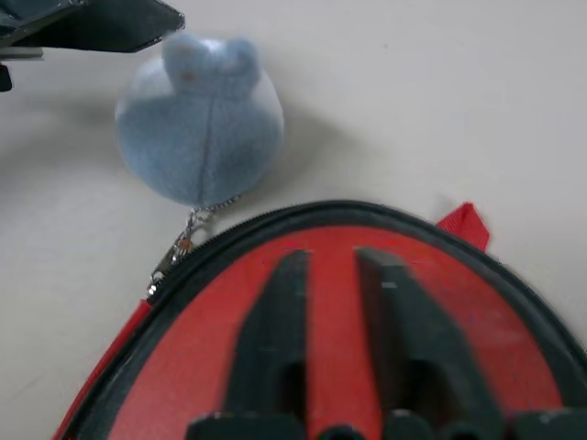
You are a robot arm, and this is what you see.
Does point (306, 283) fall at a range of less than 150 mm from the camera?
Yes
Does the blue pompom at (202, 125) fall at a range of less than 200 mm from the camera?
Yes
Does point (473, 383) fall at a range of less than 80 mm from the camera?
Yes
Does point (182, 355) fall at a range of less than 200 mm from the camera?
Yes
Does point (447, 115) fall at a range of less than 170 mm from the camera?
No
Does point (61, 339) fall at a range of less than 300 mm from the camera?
Yes
